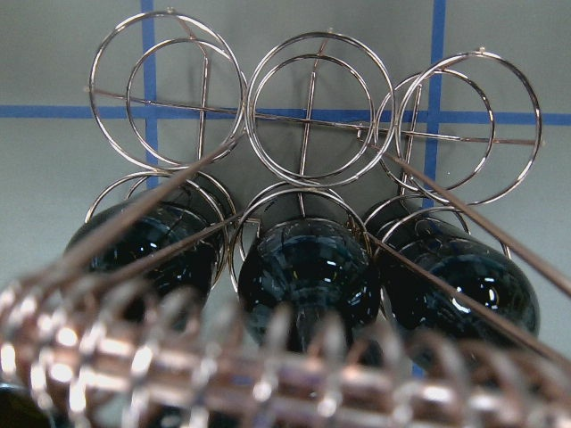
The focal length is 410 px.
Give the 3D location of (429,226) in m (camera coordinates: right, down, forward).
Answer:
(0.084, 0.009, 0.249)

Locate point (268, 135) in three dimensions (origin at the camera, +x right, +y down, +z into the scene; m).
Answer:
(-0.019, -0.063, 0.344)

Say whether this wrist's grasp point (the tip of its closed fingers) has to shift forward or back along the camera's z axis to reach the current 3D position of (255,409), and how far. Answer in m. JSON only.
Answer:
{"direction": "back", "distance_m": 0.057}

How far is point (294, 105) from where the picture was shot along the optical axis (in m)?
0.34

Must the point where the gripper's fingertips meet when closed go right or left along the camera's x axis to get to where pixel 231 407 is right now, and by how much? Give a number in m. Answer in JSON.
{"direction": "left", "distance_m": 0.026}

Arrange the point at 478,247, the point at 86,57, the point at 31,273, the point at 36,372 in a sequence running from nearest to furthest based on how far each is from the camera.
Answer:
1. the point at 36,372
2. the point at 478,247
3. the point at 86,57
4. the point at 31,273

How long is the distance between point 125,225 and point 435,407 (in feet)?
0.48

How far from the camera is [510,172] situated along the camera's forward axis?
1.155ft

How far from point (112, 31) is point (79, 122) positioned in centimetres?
7.8

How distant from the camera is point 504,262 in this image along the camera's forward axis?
0.654 ft

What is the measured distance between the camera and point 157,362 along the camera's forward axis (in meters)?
0.10

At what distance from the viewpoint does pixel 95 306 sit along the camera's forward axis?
5.00 inches

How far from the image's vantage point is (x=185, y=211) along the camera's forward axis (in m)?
0.23

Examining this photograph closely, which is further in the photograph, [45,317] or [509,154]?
[509,154]

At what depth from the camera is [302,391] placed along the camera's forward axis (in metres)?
0.11

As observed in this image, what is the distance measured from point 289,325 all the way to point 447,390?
6.8 cm

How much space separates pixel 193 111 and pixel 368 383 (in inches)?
11.17

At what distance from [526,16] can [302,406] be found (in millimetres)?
360

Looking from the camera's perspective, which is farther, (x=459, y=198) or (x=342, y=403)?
(x=459, y=198)

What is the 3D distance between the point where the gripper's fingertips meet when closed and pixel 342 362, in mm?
45

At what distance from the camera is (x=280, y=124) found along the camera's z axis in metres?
0.34

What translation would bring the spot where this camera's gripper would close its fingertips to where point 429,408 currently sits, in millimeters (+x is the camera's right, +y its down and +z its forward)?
(25, -9, -53)

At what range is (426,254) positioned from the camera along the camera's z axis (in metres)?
0.21

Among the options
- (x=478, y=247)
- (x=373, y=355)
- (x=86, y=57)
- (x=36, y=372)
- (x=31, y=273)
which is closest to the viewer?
(x=36, y=372)

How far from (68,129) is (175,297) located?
23.0 centimetres

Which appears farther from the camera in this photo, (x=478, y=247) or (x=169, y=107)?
(x=169, y=107)

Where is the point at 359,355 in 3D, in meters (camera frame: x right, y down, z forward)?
(0.024, 0.050, 0.143)
